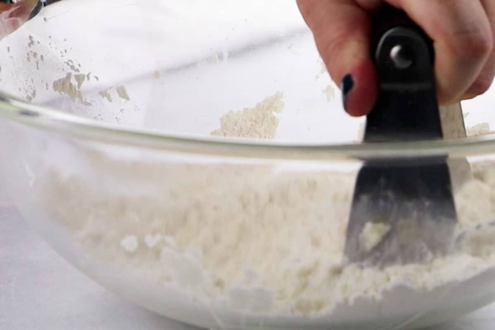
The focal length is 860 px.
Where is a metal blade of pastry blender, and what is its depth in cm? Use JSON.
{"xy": [401, 184], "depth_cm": 31.8}
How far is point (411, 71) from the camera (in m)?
0.34
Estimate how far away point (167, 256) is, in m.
0.34
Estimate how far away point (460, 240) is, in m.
0.33
